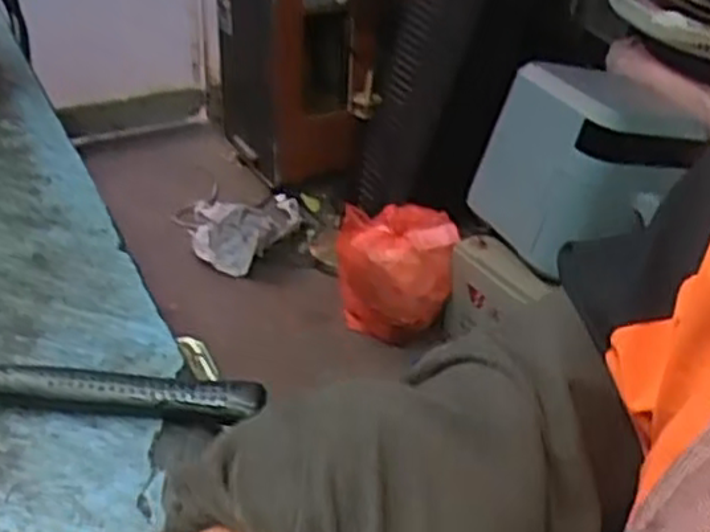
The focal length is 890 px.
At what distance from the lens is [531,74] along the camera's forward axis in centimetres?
166.4

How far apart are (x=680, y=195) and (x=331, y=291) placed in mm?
1603

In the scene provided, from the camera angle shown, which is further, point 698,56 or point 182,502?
point 698,56

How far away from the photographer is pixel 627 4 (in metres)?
1.622

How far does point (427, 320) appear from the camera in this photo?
1791 mm

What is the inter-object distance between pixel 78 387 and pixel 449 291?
1390mm

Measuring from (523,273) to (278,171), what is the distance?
82.1cm

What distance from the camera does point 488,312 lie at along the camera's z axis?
5.384ft

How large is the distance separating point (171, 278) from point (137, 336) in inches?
50.51

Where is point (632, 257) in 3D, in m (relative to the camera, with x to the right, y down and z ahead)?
(0.104, -0.003, 0.329)

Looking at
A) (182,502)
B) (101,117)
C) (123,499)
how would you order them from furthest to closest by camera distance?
(101,117)
(123,499)
(182,502)

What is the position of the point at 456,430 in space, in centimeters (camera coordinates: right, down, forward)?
(3.1, 5.1, 27.1)

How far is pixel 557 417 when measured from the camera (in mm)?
290

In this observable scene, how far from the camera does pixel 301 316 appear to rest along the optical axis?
178.9 cm

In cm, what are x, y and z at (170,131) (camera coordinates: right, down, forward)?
(-52.6, -38.3, 255.3)

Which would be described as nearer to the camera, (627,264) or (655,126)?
(627,264)

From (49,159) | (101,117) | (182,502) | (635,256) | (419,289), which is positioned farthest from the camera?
(101,117)

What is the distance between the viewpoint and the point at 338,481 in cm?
23.7

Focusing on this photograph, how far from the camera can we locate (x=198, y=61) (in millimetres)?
2534

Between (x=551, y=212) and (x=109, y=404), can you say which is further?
(x=551, y=212)

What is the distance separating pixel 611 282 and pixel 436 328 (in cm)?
144.8

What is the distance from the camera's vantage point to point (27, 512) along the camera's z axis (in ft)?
1.243

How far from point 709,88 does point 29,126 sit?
4.145ft
